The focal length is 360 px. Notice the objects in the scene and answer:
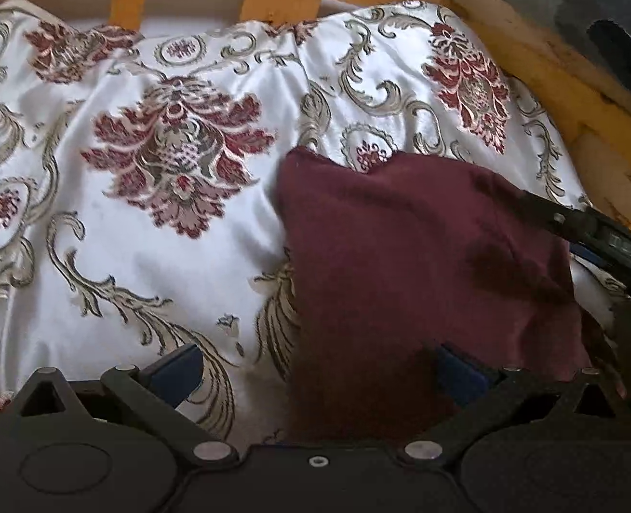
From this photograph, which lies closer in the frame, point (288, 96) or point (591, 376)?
point (591, 376)

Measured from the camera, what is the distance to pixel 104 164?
0.240 metres

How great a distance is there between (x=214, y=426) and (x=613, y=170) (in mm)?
544

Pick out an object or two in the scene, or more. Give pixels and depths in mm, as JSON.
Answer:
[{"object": "patterned bedspread", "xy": [132, 198], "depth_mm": 241}]

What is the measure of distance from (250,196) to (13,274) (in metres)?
0.187

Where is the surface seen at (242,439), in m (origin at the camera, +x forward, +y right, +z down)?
(0.158, -0.036, 0.090)

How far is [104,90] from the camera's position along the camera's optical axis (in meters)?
0.276

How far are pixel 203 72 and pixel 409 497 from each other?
40.1 centimetres

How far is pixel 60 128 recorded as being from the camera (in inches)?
9.80

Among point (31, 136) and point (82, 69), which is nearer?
point (31, 136)

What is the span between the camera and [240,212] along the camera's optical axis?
0.878ft

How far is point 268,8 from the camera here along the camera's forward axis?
0.438 m

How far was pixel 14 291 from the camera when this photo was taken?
15.5cm

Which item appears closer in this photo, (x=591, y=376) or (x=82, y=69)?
(x=591, y=376)

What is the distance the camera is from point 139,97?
291 mm

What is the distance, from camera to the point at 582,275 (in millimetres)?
253

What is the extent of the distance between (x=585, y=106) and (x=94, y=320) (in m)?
0.589

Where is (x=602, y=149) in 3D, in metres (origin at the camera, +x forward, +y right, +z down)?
(0.368, 0.402, -0.151)
